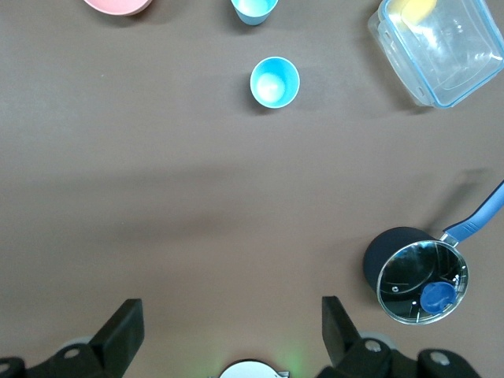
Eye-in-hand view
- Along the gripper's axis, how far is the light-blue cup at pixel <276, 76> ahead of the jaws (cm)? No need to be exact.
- 39 cm
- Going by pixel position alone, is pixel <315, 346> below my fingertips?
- yes
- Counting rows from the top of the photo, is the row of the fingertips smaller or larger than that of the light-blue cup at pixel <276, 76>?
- larger
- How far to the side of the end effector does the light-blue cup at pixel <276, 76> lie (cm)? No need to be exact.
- right by 5 cm
